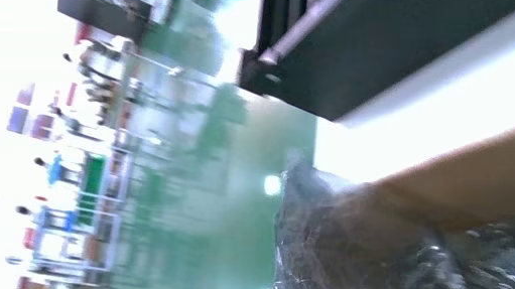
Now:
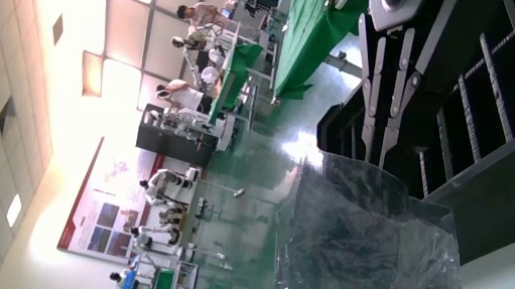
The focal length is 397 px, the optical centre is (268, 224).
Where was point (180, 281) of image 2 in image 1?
[113, 169]
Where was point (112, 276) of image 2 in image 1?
[35, 161]
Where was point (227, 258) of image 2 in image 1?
[163, 146]
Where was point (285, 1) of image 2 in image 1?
out of view
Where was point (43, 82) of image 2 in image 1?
out of view
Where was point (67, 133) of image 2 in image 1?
out of view
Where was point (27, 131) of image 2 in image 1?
out of view
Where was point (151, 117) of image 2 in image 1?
out of view
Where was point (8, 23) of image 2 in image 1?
out of view
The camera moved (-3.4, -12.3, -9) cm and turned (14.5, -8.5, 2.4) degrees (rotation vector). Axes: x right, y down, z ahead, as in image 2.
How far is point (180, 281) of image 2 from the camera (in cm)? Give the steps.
In image 1: (113, 169)
Lens distortion: small
Without the rotation = (113, 169) rotated by (-14.5, 8.5, -2.4) degrees = (178, 275)
Parallax in y = 275 - 281 = -6 px, too small to triangulate
Depth by eye ≈ 697.5 cm
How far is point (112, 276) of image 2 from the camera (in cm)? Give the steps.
In image 1: (35, 161)
Lens distortion: small
Without the rotation = (35, 161) rotated by (-14.5, 8.5, -2.4) degrees = (109, 271)
Parallax in y = 271 - 276 = -5 px, too small to triangulate
Depth by eye ≈ 701.3 cm
